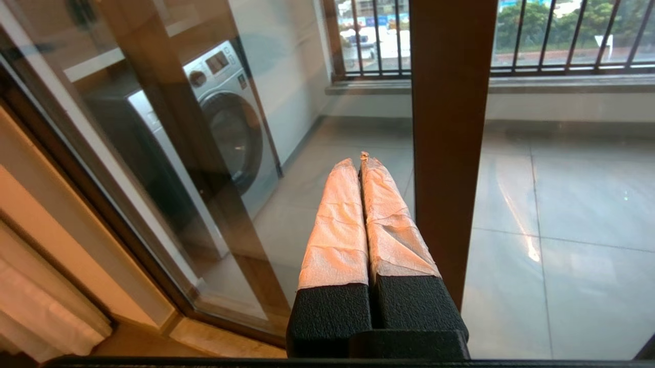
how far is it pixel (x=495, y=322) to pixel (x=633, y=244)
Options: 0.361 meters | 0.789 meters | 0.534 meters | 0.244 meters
0.361 meters
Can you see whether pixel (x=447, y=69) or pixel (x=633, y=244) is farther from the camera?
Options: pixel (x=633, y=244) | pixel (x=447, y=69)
pixel (x=633, y=244)
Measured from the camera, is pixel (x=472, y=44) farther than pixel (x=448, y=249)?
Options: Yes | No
No
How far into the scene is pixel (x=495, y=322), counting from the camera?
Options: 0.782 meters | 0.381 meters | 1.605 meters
0.782 meters
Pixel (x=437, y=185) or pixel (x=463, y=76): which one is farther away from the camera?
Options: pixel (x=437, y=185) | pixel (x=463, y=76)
pixel (x=437, y=185)
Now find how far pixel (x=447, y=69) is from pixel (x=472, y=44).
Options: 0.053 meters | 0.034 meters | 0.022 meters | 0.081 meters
0.034 meters
